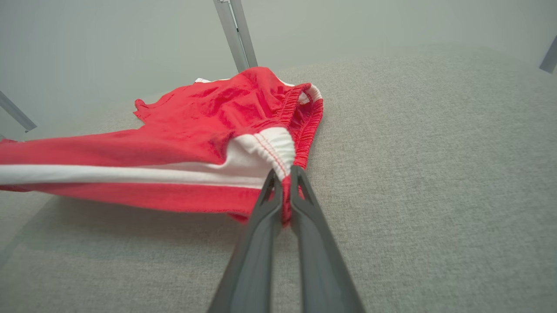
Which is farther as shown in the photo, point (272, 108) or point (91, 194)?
point (272, 108)

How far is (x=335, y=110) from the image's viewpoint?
0.804ft

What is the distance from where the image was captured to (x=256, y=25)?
2.074 ft

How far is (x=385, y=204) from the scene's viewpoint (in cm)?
15.4

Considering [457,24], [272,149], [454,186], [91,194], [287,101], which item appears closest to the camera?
[272,149]

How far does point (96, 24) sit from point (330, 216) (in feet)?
2.89

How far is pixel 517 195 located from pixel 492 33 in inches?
30.03

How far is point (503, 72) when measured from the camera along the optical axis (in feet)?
0.82

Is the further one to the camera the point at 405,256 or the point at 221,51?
the point at 221,51

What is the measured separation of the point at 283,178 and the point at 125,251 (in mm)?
165

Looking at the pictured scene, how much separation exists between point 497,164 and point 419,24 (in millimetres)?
635

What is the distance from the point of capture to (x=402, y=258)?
13.0cm

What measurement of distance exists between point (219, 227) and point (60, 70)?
98.9cm

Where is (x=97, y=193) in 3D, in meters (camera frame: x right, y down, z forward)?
(-0.104, 0.021, 0.121)

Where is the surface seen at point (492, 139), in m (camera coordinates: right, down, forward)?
(0.182, -0.015, 0.176)

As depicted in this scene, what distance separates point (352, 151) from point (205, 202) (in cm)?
13.5

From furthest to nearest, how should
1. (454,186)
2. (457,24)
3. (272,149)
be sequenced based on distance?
(457,24) → (454,186) → (272,149)

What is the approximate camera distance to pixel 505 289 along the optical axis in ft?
0.36

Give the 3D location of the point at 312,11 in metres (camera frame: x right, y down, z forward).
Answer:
(0.096, -0.413, 0.597)

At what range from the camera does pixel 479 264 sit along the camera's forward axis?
0.393 feet

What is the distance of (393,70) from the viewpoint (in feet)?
0.97

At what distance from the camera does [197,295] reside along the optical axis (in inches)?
5.53

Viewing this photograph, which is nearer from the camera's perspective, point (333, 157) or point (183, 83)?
point (333, 157)
